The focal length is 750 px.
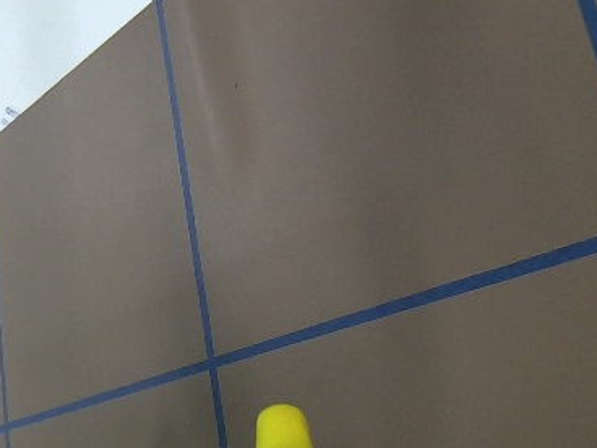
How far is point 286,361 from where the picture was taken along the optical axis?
2.090ft

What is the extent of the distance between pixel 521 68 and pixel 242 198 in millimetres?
275

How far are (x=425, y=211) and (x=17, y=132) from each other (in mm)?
652

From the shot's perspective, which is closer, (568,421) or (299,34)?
(568,421)

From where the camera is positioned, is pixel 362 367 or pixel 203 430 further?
pixel 203 430

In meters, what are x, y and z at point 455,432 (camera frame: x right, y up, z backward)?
(0.110, -0.147, -0.527)

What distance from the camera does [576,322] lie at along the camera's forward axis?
1.584 ft

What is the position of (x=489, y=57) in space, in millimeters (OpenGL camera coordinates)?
(133, 116, -547)

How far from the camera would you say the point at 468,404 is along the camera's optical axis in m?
0.524

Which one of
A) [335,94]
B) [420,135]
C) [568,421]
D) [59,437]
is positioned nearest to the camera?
[568,421]

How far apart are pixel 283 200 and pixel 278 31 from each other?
0.155 meters

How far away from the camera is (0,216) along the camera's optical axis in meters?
1.007

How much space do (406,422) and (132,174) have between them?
1.381ft

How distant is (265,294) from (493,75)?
0.264 metres

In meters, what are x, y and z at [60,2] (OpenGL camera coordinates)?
(-0.371, 0.345, -1.170)

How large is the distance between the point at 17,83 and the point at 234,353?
0.777 metres

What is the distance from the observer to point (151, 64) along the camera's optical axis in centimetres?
81.2

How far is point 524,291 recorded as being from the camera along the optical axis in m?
0.508

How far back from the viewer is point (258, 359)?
65.9cm

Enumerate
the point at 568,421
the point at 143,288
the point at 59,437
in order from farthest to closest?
the point at 59,437 → the point at 143,288 → the point at 568,421

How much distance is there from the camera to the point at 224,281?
2.297 ft

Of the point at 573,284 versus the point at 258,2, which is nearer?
the point at 573,284

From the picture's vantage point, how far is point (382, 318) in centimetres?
57.9
